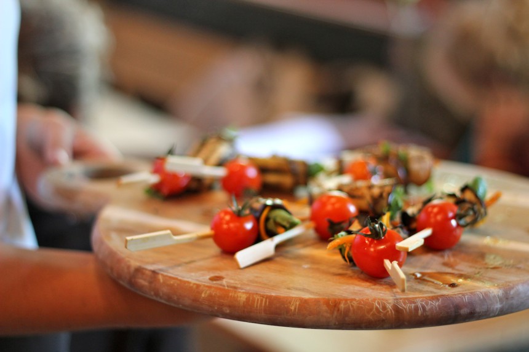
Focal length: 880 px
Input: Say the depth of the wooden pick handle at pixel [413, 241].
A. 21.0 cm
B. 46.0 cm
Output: B
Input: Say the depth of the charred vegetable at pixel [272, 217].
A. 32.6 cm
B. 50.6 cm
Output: B
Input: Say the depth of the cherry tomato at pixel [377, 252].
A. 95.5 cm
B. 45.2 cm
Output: B
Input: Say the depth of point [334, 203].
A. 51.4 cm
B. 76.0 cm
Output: A
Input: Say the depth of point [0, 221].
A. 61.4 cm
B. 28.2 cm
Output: A
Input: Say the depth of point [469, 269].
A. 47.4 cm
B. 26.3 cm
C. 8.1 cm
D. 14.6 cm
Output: A
